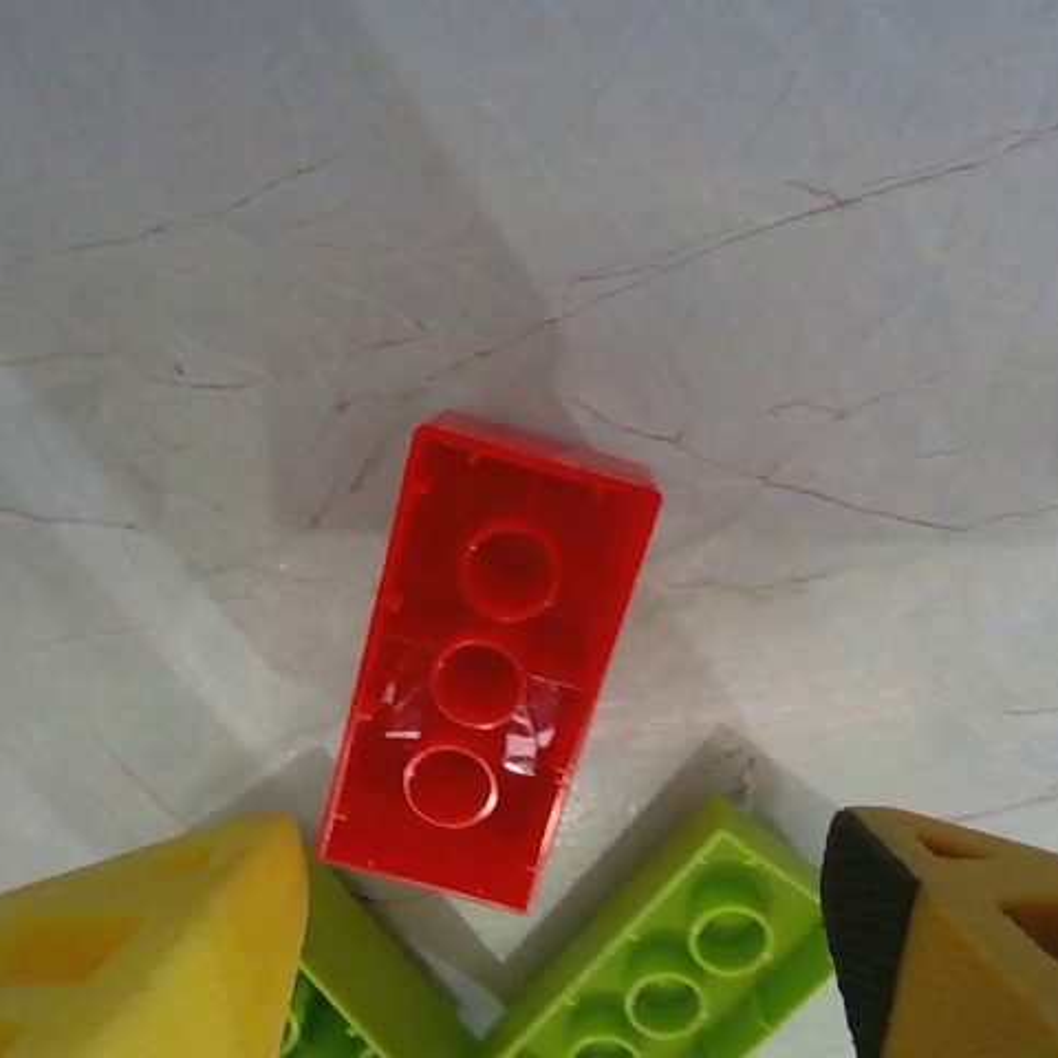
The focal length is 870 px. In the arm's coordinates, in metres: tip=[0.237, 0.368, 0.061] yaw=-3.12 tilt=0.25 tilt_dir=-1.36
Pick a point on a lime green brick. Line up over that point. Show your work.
Lime green brick: pixel (702, 957)
Where the gripper would land: (573, 750)
Gap right in the picture ≈ 0.019 m
Gap up in the picture ≈ -0.038 m
Picture right, in the arm's axes = (cos(yaw), sin(yaw)) = (cos(-3.12), sin(-3.12)) = (-1.000, -0.022)
Picture up, in the arm's axes = (-sin(yaw), cos(yaw)) = (0.022, -1.000)
Move = gap right × picture right + gap up × picture up = 0.019 × (-1.000, -0.022) + (-0.038) × (0.022, -1.000) = (-0.020, 0.038) m
Goal = tip + move = (0.237, 0.368) + (-0.020, 0.038) = (0.217, 0.406) m
Length of the move = √((-0.020)² + 0.038²) = 0.043 m
Lined up before moving (within 0.02 m)? 0.043 ≥ 0.02, so no
